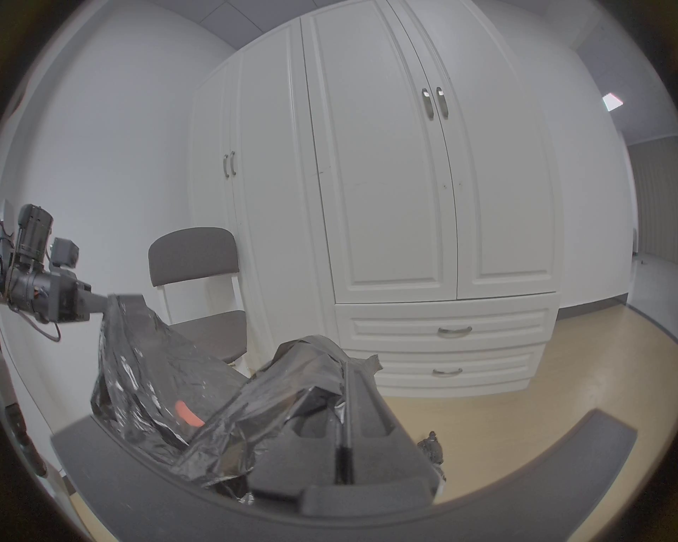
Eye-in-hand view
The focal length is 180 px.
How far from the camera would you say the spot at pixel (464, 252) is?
Approx. 471 millimetres
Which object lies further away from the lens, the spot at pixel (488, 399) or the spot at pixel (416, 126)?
The spot at pixel (488, 399)
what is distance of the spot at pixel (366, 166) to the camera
Approx. 500 millimetres
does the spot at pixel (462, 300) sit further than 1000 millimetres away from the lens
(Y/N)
N
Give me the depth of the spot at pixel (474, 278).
Approx. 476 millimetres
